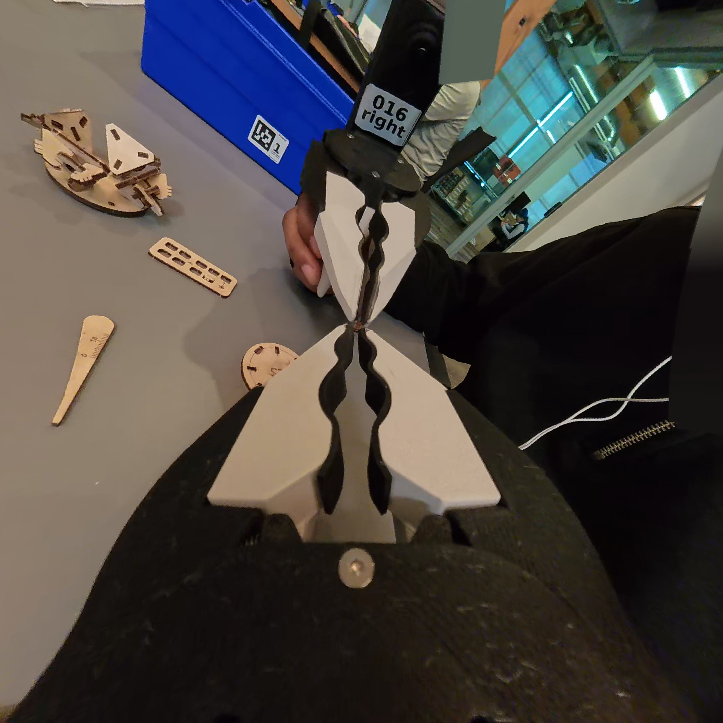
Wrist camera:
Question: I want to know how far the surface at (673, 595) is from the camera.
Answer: 15.8 cm

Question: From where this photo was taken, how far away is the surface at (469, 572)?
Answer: 5.0 cm

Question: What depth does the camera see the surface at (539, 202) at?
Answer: 398.8 cm

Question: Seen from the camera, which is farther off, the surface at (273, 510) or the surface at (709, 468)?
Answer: the surface at (709, 468)

